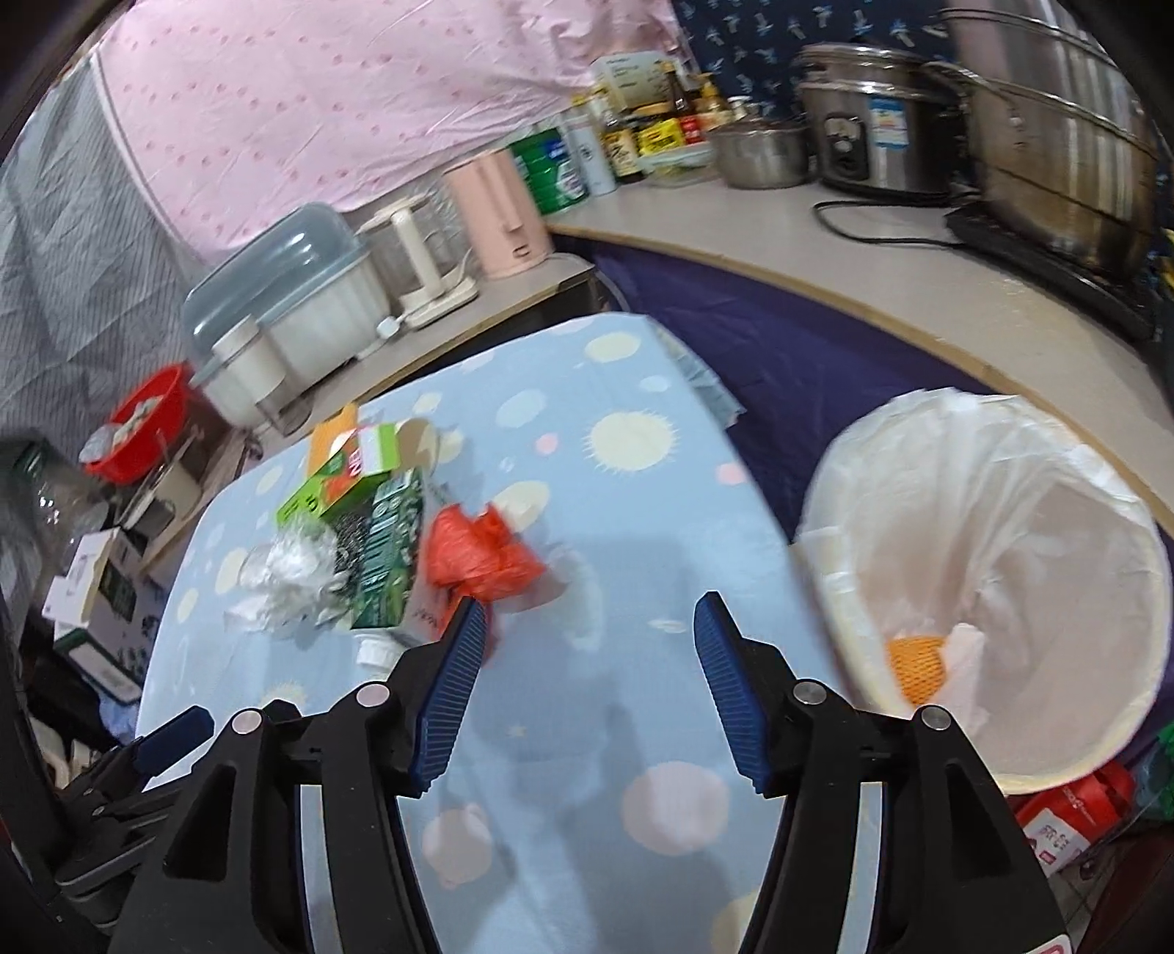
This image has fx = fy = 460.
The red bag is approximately five centimetres in width.
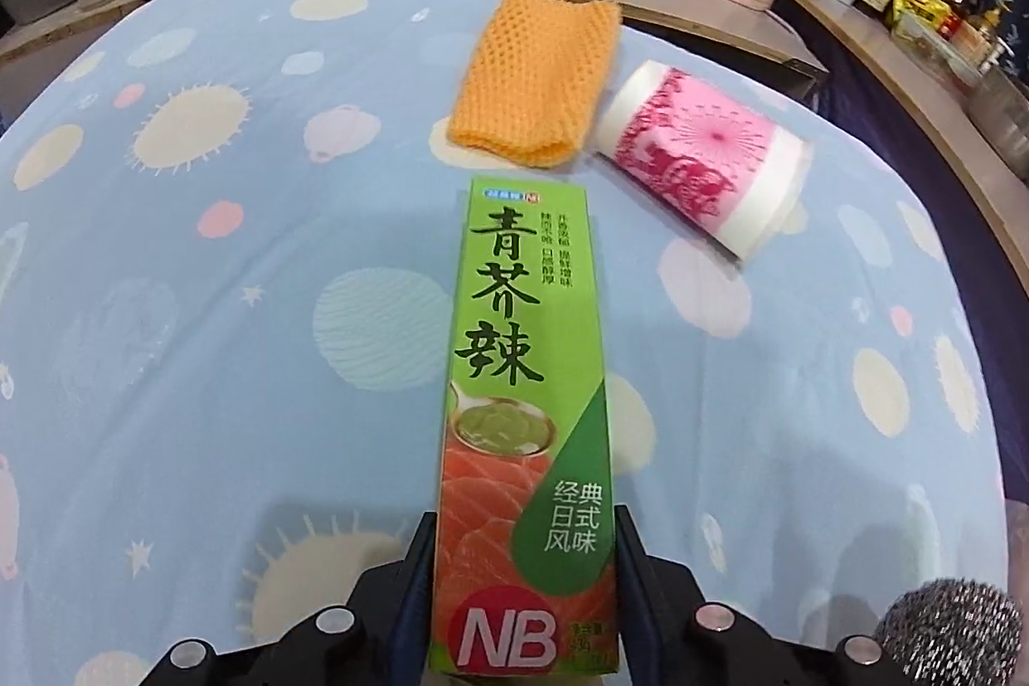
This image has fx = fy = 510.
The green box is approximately four centimetres in width.
